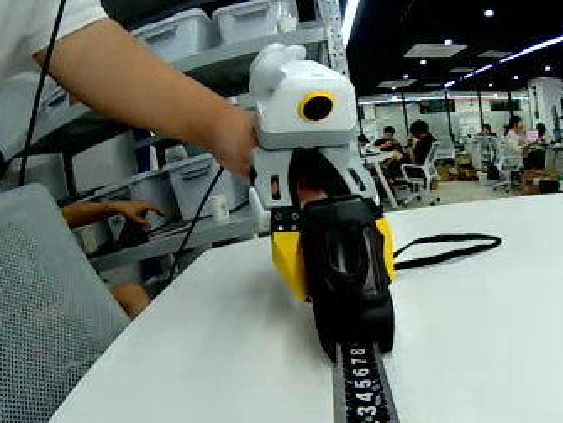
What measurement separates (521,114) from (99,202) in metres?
6.290

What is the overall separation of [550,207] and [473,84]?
6183 millimetres

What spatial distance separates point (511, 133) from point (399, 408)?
5.584m

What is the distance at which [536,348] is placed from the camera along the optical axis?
0.139 metres

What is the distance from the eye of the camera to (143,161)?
269.9cm

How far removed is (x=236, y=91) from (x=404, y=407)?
1568 mm

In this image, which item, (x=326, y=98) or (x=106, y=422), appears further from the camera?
(x=326, y=98)

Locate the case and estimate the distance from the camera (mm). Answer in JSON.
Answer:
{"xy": [348, 264], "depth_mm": 179}

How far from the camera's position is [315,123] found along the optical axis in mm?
257

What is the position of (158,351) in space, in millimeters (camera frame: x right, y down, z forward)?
(-101, 101, 252)

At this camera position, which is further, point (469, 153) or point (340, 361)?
point (469, 153)

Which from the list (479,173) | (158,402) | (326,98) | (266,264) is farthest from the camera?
(479,173)

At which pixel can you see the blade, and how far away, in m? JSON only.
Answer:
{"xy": [365, 402], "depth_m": 0.128}

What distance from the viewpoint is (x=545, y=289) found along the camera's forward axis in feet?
0.643

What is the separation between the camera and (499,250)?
0.960 ft

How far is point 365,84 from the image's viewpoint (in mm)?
5910

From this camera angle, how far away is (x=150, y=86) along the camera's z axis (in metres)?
0.333

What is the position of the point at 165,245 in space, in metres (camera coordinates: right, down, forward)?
(-0.375, 0.093, 1.102)

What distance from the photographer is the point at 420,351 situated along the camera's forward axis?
17.1 centimetres
